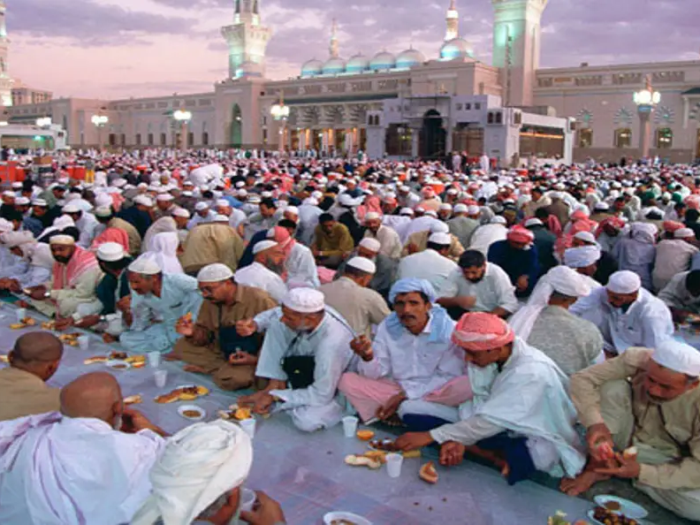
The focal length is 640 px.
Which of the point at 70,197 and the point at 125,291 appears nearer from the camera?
the point at 125,291

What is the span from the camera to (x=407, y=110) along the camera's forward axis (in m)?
27.6

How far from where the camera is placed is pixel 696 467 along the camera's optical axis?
250cm

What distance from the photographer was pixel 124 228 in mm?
6944

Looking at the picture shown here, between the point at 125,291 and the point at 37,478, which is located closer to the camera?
the point at 37,478

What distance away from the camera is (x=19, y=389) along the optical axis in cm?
249

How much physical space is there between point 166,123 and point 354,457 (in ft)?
171

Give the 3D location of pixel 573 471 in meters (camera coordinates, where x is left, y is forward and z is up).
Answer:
(-1.00, 2.80, -0.94)

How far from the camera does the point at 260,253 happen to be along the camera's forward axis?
205 inches

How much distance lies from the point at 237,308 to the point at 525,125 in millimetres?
24632

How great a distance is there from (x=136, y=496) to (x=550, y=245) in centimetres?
551

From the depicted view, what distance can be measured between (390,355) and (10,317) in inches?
150

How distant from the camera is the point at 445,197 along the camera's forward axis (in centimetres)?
1053

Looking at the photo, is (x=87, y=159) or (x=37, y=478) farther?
(x=87, y=159)

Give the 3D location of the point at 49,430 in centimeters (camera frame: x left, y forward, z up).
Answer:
(95, 213, -54)

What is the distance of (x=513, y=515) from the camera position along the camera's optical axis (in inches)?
104

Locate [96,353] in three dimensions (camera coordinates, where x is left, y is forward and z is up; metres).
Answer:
(1.81, 4.78, -0.66)

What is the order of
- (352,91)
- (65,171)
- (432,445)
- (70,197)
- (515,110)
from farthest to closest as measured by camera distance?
(352,91) → (515,110) → (65,171) → (70,197) → (432,445)

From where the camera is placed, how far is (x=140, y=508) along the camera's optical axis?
1.95m

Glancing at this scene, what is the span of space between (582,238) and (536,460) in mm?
3467

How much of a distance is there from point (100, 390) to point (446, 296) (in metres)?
3.00

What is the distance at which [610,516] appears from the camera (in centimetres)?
258

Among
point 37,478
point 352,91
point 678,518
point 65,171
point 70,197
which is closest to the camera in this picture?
point 37,478
